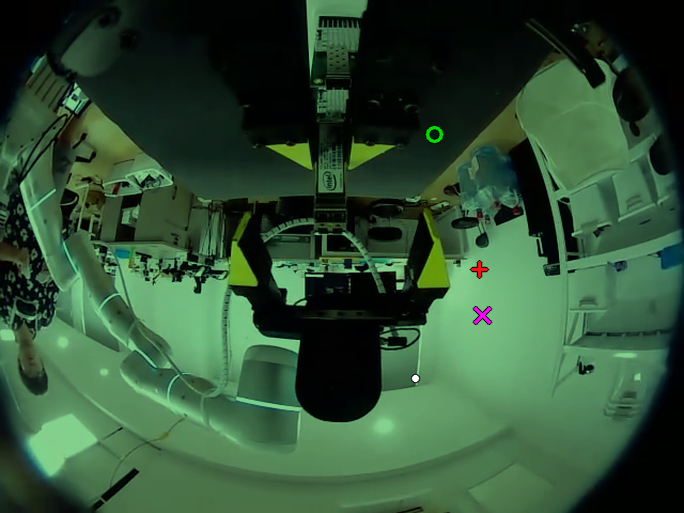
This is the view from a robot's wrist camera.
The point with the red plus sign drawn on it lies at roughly 7 ft from the camera.
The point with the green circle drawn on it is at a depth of 1 ft.
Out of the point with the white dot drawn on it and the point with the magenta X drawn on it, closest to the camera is the point with the magenta X drawn on it.
